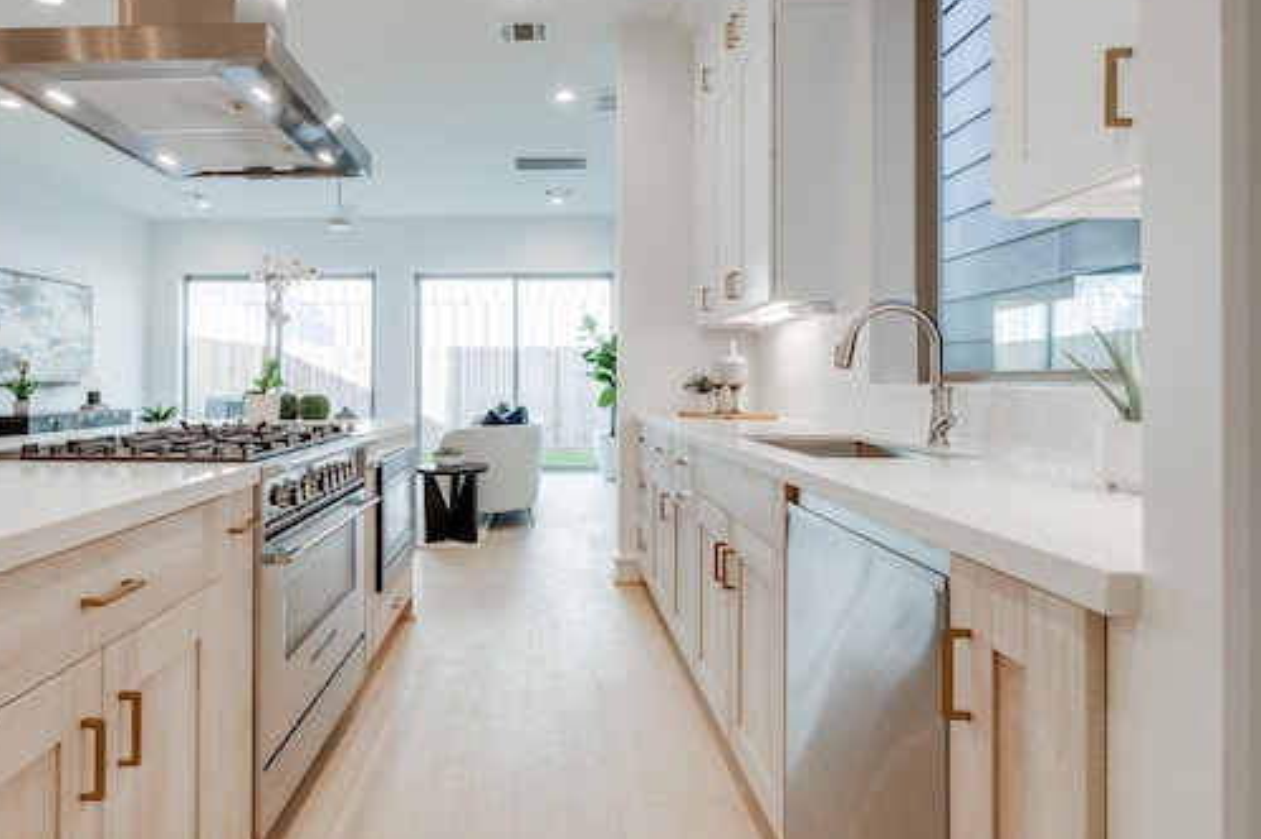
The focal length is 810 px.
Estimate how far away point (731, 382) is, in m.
3.793
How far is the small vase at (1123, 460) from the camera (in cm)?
120.1
